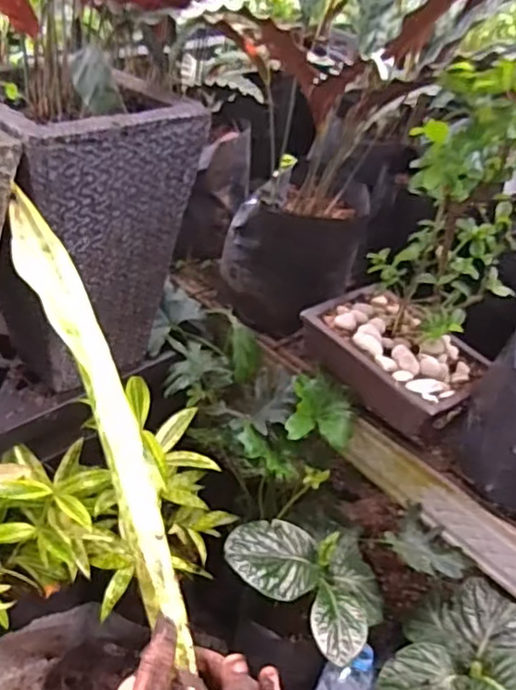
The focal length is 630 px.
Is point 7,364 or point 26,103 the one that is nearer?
point 26,103

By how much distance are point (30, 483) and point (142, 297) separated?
0.946 ft

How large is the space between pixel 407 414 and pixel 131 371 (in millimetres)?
393

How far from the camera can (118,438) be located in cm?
43.5

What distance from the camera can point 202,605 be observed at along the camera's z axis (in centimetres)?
99.0

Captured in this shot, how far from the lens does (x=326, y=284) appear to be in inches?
38.84

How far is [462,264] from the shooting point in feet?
2.78

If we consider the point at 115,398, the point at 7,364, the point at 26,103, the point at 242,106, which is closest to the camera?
the point at 115,398

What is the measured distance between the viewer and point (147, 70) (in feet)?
3.60

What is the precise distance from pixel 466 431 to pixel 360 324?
202 mm

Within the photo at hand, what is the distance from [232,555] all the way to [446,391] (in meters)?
0.34

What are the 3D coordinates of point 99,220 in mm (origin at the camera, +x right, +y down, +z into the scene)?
(-178, -136, 707)

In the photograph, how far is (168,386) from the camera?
0.91 metres

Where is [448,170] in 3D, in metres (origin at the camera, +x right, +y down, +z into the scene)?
(0.212, -0.191, 0.773)

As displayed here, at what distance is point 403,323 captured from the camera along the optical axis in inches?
35.98

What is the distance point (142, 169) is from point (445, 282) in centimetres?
40.4

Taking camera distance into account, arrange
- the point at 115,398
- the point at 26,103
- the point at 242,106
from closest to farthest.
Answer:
1. the point at 115,398
2. the point at 26,103
3. the point at 242,106

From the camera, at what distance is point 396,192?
101.4 cm

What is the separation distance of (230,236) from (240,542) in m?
0.46

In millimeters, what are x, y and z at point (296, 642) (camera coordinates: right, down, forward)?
(52, 389, 786)

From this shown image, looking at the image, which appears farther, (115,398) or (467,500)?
(467,500)

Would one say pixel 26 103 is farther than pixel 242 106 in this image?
No

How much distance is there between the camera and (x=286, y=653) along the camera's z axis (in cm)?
77.7
